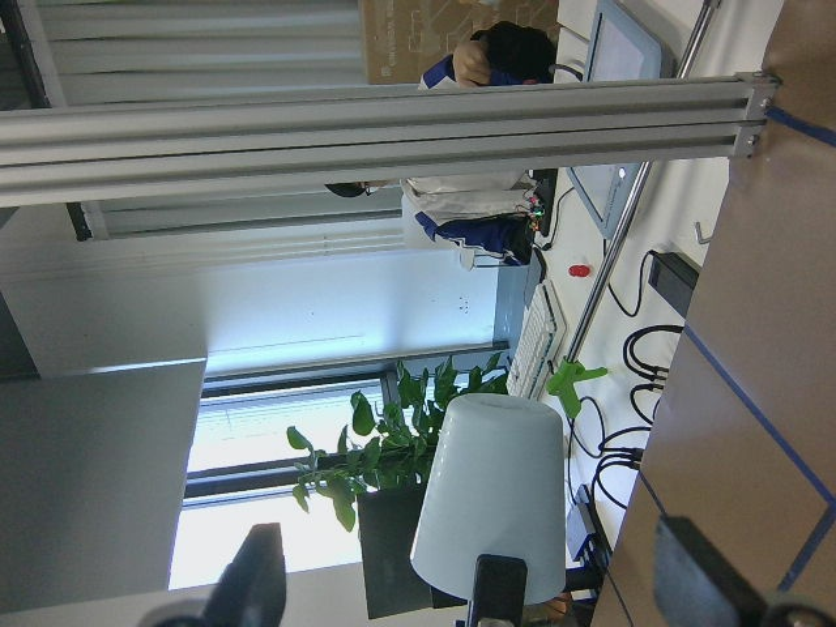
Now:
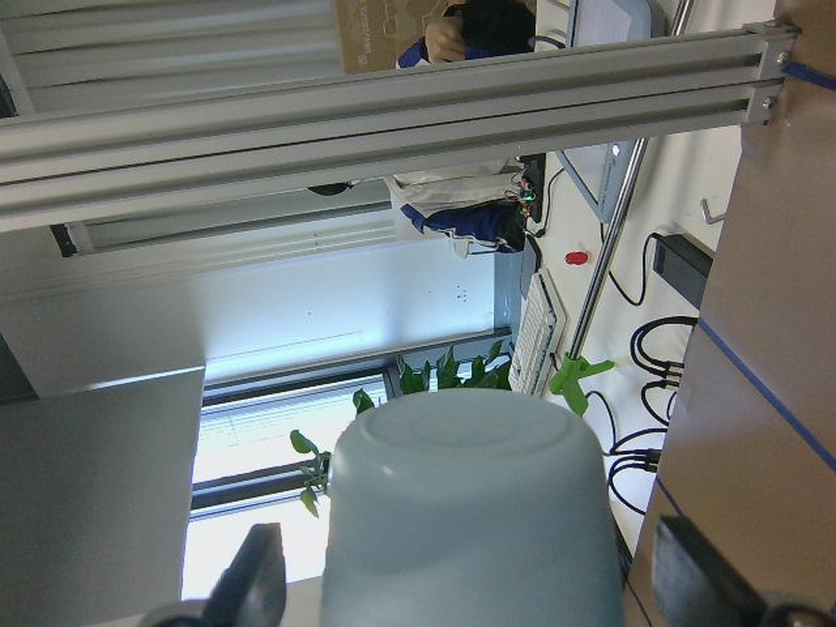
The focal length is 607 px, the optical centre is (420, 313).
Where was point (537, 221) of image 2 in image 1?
[545, 235]
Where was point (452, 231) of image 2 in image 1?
[462, 241]
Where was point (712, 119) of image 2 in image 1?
[703, 150]
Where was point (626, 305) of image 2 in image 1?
[622, 315]
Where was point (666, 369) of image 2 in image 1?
[654, 373]
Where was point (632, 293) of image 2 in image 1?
[628, 305]
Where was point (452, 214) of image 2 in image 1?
[463, 225]
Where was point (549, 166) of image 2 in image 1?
[559, 185]
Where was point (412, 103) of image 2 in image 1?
[452, 119]
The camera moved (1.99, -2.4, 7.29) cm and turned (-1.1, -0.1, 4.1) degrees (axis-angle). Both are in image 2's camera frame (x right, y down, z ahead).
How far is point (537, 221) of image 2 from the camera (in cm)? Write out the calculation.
Same point in image 1: (545, 235)
Lens distortion: small
Without the rotation = (545, 235) rotated by (1.1, 0.1, -4.1) degrees = (540, 214)
Shift in y = 214 - 221 = -7 px, too small to triangulate
Estimated depth ~ 119.4 cm
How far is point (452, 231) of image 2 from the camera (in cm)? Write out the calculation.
Same point in image 1: (462, 241)
Lens distortion: small
Without the rotation = (462, 241) rotated by (1.1, 0.1, -4.1) degrees = (457, 226)
Shift in x = 457 - 452 = 5 px, too small to triangulate
Estimated depth ~ 166.6 cm
